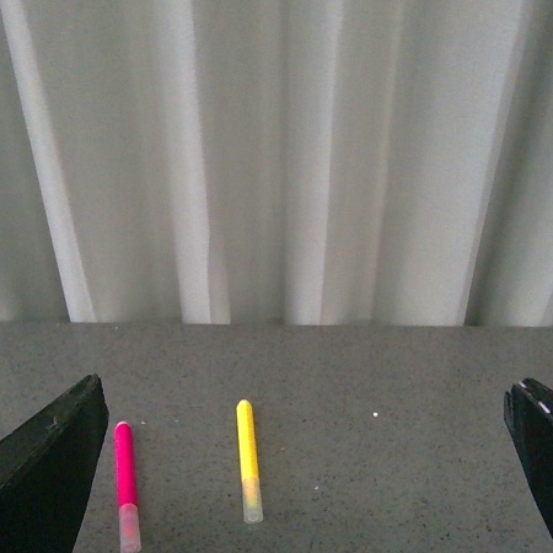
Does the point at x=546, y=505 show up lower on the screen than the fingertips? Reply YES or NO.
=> YES.
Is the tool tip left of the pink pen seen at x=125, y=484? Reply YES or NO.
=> NO
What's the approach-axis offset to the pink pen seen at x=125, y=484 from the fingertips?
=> Still 19.9 centimetres.
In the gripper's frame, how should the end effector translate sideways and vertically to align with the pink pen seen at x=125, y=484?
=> Go 12.3 centimetres left and 29.0 centimetres down.
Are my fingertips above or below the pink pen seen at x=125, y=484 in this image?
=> The fingertips appear above the pink pen seen at x=125, y=484 in the image.
